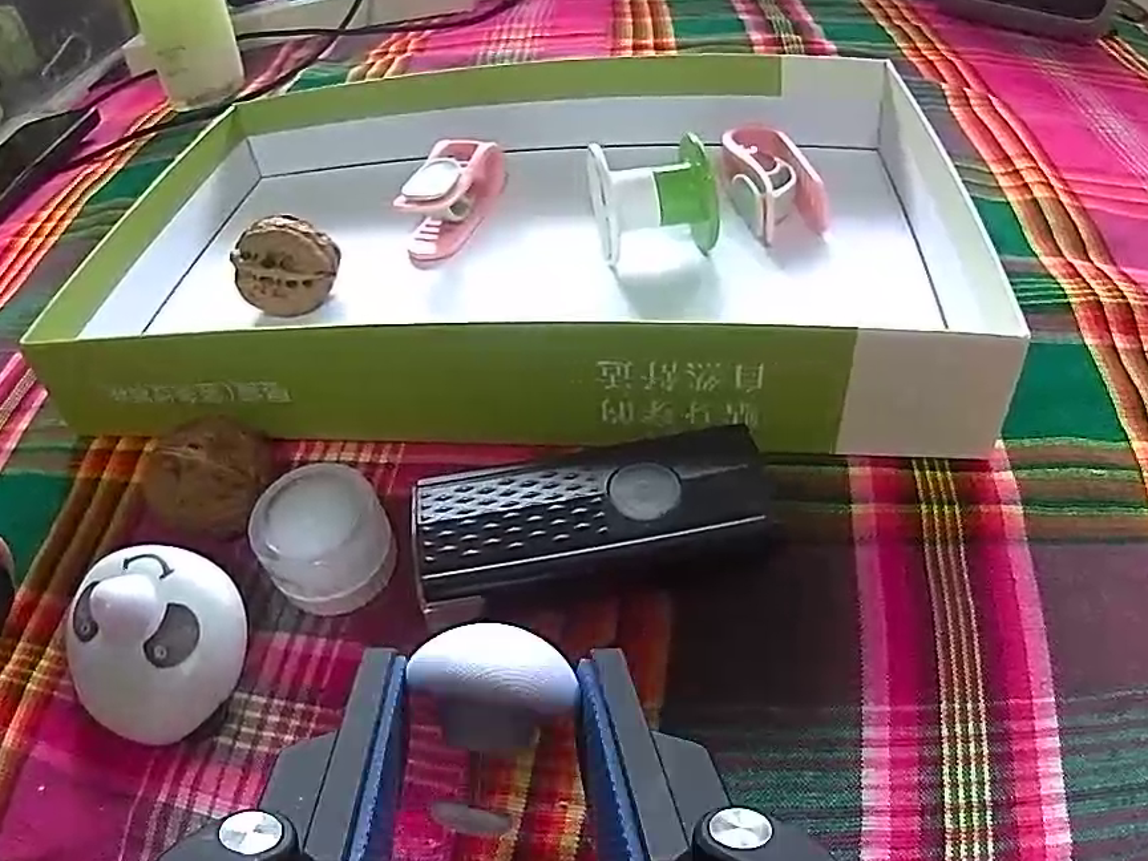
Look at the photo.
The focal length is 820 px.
### Suppose this picture is shown in a mirrored, selfie-style preview. Does the pink clip appear on the right or left side of the panda ball?
Left.

### Turn this picture upside down. Is the panda ball then on the left or right of the pink clip?
Right.

### Suppose the green-white spool gets carried past the white jar to its far side. Would it go left or right across the image?
Left.

### A pointer held at the white jar should indicate the green-white spool. Which way in the image does it aim horizontally, right or left?
Right.

### Does the pink clip fail to be farther from the camera than the white jar?
No.

